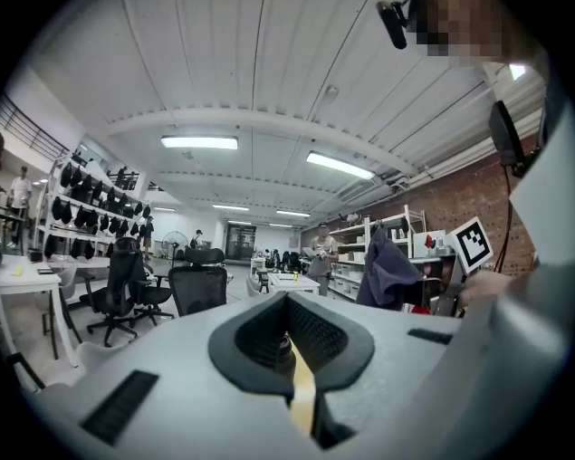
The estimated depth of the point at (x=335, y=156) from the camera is 7 ft.
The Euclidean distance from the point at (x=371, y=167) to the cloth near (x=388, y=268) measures 10 ft.
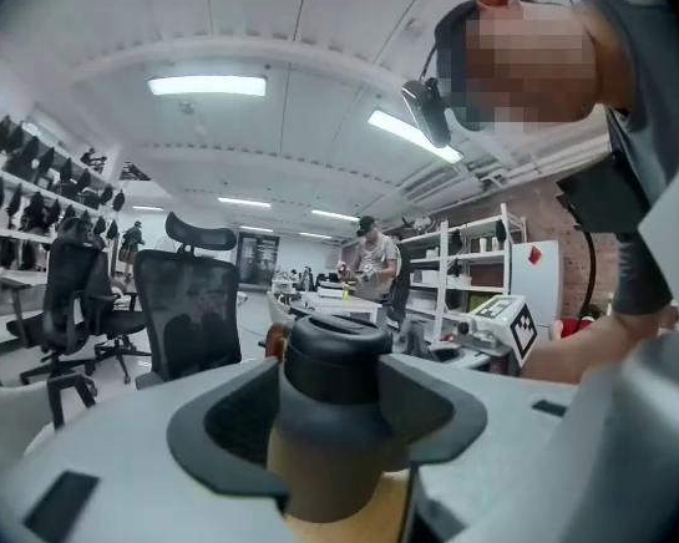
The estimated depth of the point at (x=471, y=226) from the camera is 7 ft.
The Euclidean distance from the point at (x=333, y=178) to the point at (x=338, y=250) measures 10 ft.
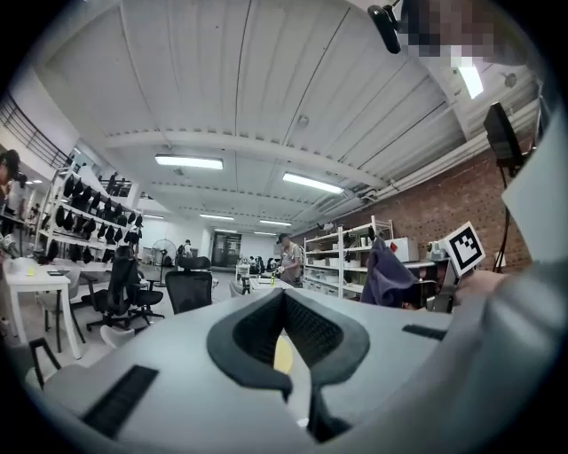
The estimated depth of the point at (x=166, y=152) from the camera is 6 ft.
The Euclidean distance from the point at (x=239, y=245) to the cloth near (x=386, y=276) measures 19 ft.
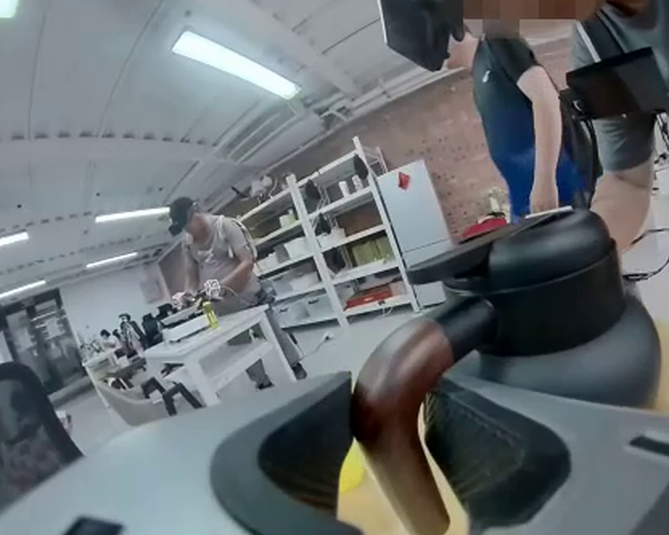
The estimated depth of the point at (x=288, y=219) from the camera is 11 ft.
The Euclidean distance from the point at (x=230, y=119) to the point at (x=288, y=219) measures 5 ft.
